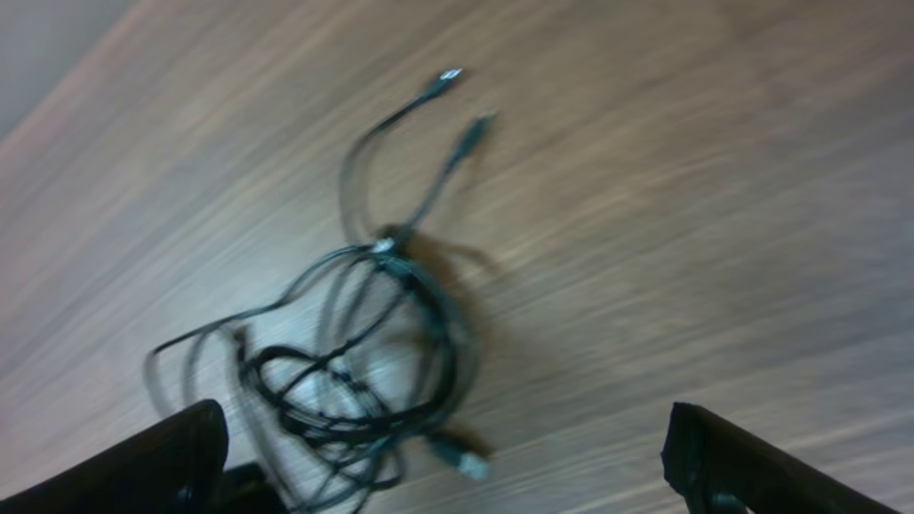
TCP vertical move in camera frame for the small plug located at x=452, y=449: down
